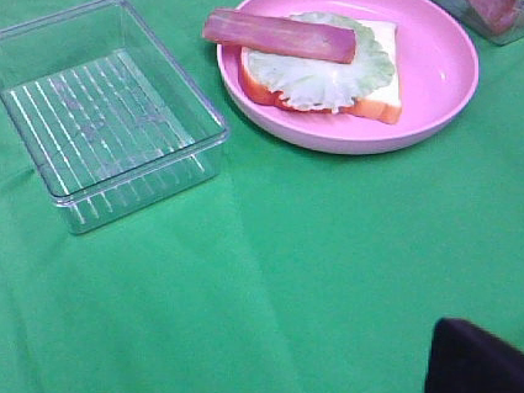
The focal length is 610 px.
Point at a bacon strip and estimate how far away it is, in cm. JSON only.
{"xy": [228, 26], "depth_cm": 51.4}
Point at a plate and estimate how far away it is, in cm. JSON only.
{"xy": [437, 54], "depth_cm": 52.6}
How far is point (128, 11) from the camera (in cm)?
51.0
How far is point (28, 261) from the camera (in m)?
0.42
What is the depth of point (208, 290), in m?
0.40
